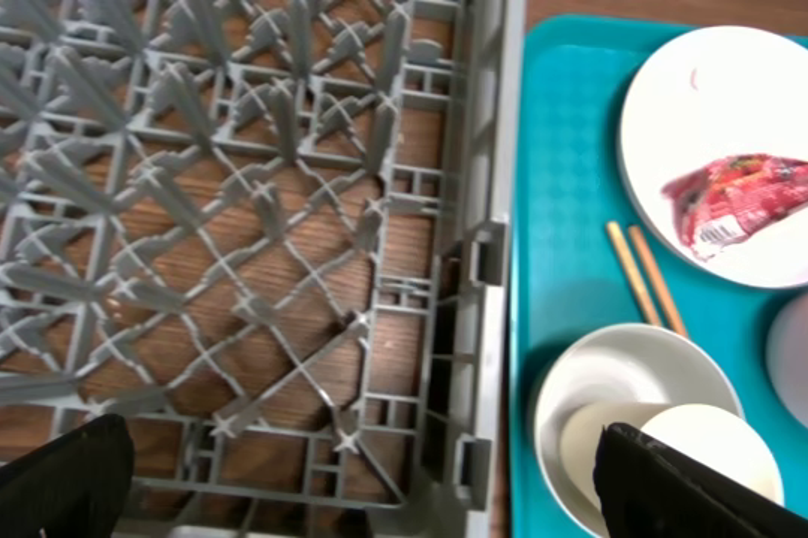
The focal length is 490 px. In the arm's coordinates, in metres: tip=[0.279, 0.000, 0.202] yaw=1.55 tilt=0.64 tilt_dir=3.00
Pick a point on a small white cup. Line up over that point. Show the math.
Small white cup: at (696, 428)
Spot straight below the gripper: (332, 386)
Gap right in the image ≈ 0.165 m
Gap up in the image ≈ -0.014 m
Image right, in the arm's axes = (cos(yaw), sin(yaw)) = (cos(1.55), sin(1.55)) = (0.021, 1.000)
Image up, in the arm's axes = (-sin(yaw), cos(yaw)) = (-1.000, 0.021)
Move = gap right · image right + gap up · image up = 0.165 · (0.021, 1.000) + (-0.014) · (-1.000, 0.021) = (0.017, 0.165) m
New position = tip + move = (0.279, 0.000) + (0.017, 0.165) = (0.296, 0.165) m
Distance to move = √(0.017² + 0.165²) = 0.166 m
Lined up before the move (within 0.02 m)? 0.166 ≥ 0.02, so no
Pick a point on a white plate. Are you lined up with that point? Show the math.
White plate: at (735, 94)
Spot straight below the gripper: (332, 386)
Gap right in the image ≈ 0.282 m
Gap up in the image ≈ 0.204 m
Image right, in the arm's axes = (cos(yaw), sin(yaw)) = (cos(1.55), sin(1.55)) = (0.021, 1.000)
Image up, in the arm's axes = (-sin(yaw), cos(yaw)) = (-1.000, 0.021)
Move = gap right · image right + gap up · image up = 0.282 · (0.021, 1.000) + 0.204 · (-1.000, 0.021) = (-0.198, 0.286) m
New position = tip + move = (0.279, 0.000) + (-0.198, 0.286) = (0.081, 0.286) m
Distance to move = √((-0.198)² + 0.286²) = 0.348 m
Lined up (within 0.02 m)? 0.348 ≥ 0.02, so no
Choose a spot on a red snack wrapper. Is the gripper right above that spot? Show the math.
Red snack wrapper: at (748, 189)
Spot straight below the gripper: (332, 386)
Gap right in the image ≈ 0.276 m
Gap up in the image ≈ 0.131 m
Image right, in the arm's axes = (cos(yaw), sin(yaw)) = (cos(1.55), sin(1.55)) = (0.021, 1.000)
Image up, in the arm's axes = (-sin(yaw), cos(yaw)) = (-1.000, 0.021)
Move = gap right · image right + gap up · image up = 0.276 · (0.021, 1.000) + 0.131 · (-1.000, 0.021) = (-0.125, 0.279) m
New position = tip + move = (0.279, 0.000) + (-0.125, 0.279) = (0.154, 0.279) m
Distance to move = √((-0.125)² + 0.279²) = 0.306 m
Lined up (within 0.02 m)? 0.306 ≥ 0.02, so no
